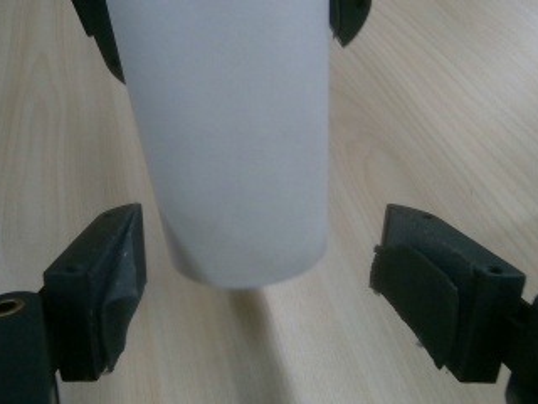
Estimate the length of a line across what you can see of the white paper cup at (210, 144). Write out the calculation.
Real size ≈ 5.2 cm
Edge pixels: (142, 144), (327, 144)
Size in the image = 327 − 142 = 185 px
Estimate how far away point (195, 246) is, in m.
0.106
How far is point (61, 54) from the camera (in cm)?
25.2
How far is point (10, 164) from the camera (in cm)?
19.6
